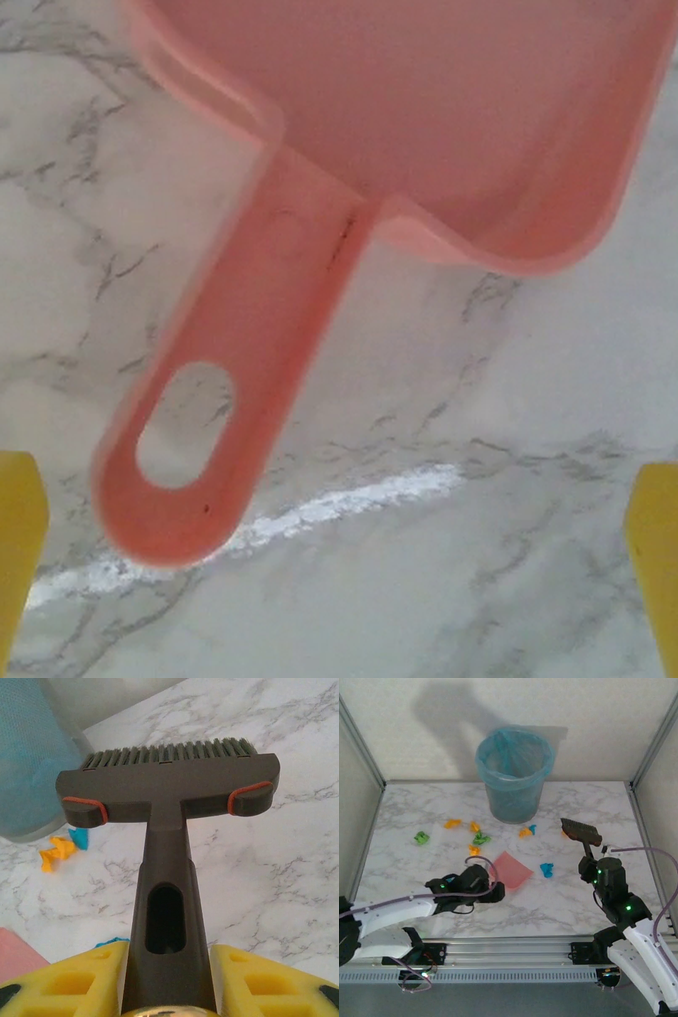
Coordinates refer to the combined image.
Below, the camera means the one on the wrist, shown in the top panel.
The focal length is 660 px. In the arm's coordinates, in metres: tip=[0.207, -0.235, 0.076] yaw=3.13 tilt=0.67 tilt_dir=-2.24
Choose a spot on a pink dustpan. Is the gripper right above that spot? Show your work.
Pink dustpan: at (418, 54)
Where the gripper would land: (270, 446)
Error right in the image: about 0.052 m
Error up in the image: about 0.091 m
Image right, in the arm's axes = (cos(yaw), sin(yaw)) = (cos(3.13), sin(3.13)) = (-1.000, 0.012)
Image up, in the arm's axes = (-sin(yaw), cos(yaw)) = (-0.012, -1.000)
Move = error right * image right + error up * image up = 0.052 * (-1.000, 0.012) + 0.091 * (-0.012, -1.000) = (-0.053, -0.090) m
Goal = tip + move = (0.207, -0.235) + (-0.053, -0.090) = (0.154, -0.325) m
Distance to move = sqrt((-0.053)^2 + (-0.090)^2) = 0.104 m
Lined up (within 0.02 m)? 0.104 >= 0.02, so no
